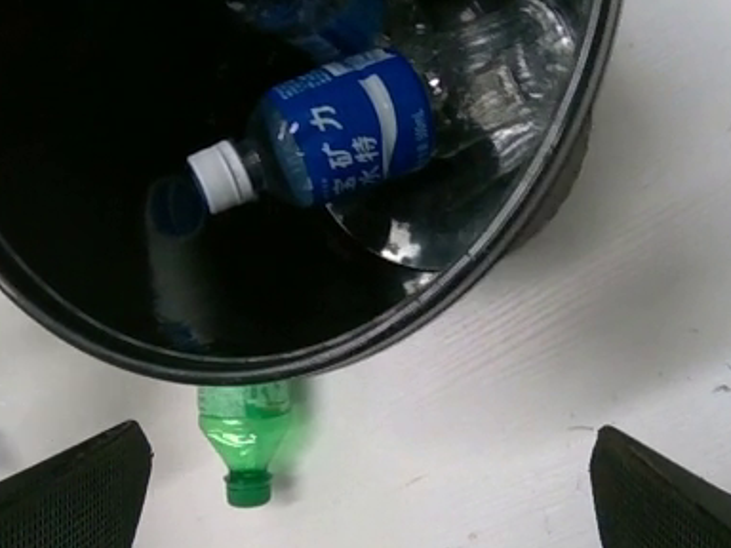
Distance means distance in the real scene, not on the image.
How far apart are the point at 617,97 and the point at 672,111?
0.03 metres

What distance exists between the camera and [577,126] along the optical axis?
0.600 ft

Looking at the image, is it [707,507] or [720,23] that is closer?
[707,507]

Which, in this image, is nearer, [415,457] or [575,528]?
[575,528]

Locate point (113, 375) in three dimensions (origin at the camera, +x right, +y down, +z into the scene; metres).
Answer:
(-0.191, 0.078, 0.568)

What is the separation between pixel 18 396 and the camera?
60.2cm

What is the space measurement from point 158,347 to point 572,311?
0.28 m

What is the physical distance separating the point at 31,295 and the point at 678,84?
35.2 centimetres

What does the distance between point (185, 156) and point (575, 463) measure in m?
0.29

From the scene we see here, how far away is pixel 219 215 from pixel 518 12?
0.689ft

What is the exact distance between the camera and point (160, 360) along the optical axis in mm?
230

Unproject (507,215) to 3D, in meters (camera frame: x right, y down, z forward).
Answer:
(0.035, -0.014, 0.187)

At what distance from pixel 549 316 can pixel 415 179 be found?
11.7 centimetres

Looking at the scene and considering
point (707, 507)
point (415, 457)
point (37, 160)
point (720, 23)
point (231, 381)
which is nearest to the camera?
point (707, 507)

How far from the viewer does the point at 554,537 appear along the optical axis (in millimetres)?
454

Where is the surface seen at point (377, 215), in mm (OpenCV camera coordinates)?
(8, -36, 479)

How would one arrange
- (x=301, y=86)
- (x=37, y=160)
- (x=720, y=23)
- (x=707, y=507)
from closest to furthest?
(x=707, y=507)
(x=37, y=160)
(x=301, y=86)
(x=720, y=23)

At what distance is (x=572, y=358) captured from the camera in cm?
44.7

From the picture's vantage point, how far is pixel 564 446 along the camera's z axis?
45.0 cm

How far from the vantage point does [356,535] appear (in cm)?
50.2

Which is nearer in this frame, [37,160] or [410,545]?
[37,160]

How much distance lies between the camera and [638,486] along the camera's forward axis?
0.12 m

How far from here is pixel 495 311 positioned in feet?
1.52
